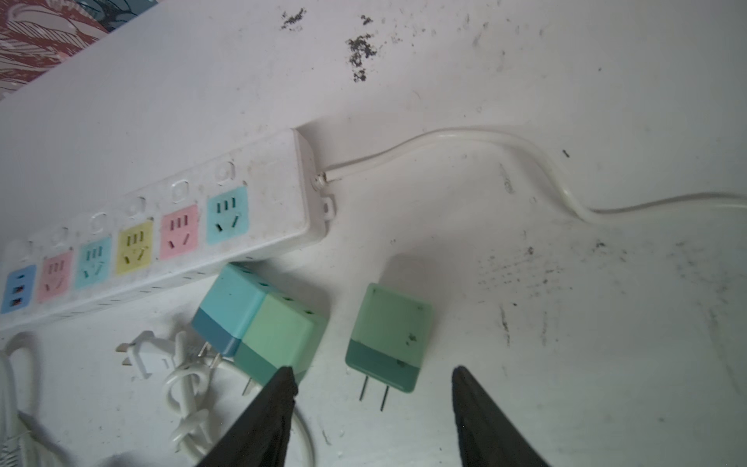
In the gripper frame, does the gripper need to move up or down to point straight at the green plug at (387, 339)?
down
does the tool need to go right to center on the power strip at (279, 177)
no
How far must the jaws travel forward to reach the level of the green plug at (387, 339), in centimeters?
4.2 centimeters
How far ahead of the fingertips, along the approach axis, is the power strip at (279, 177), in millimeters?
117 millimeters
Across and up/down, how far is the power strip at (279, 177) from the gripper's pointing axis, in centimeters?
6.2 centimeters left, 3.6 centimeters up
